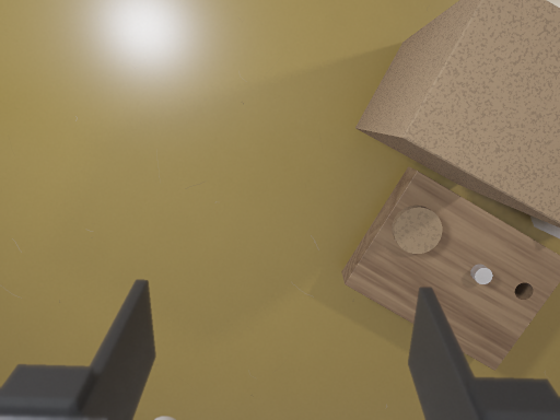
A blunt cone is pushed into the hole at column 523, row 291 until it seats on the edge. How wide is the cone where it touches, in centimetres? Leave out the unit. 1.6
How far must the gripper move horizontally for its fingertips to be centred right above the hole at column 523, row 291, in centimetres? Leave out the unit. 22.8
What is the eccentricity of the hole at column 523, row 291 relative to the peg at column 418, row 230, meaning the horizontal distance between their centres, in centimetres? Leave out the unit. 11.4
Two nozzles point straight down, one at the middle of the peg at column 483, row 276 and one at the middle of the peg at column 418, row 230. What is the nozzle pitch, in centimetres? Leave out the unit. 7.0
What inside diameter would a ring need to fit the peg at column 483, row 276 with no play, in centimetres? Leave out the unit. 1.5
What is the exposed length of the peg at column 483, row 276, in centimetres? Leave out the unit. 1.1
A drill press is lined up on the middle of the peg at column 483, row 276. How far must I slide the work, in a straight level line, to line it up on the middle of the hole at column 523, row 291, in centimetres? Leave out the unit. 4.4
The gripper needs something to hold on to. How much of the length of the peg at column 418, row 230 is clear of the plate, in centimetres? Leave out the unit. 1.1
